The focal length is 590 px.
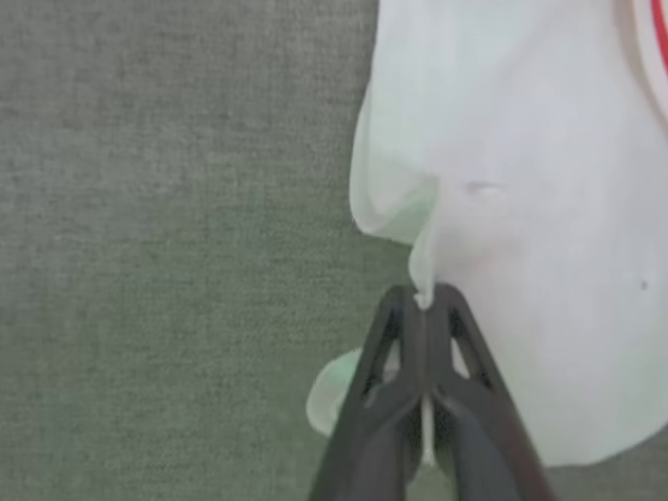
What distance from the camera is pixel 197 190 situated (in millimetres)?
138

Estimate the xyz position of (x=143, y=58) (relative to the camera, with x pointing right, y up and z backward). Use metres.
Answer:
(-0.042, 0.043, -0.137)

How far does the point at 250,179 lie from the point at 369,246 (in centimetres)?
3.1

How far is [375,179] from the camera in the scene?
129 millimetres

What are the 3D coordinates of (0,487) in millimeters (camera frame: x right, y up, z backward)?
(-75, -54, -147)

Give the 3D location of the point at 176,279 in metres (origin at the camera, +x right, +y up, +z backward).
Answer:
(-0.035, -0.006, -0.140)

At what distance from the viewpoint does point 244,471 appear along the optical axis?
0.476ft

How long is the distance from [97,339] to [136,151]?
4.3 centimetres

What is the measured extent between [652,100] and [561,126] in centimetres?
2.4

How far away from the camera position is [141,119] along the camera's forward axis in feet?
0.451

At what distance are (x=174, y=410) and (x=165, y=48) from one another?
0.082m

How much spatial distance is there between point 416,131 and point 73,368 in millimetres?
93

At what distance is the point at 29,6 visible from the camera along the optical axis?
0.138m

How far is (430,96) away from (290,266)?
5.0 centimetres

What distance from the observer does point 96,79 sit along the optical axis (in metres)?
0.138

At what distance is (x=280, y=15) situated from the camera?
0.442 ft

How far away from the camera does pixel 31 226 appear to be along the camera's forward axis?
0.462 feet

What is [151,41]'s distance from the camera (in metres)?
0.137
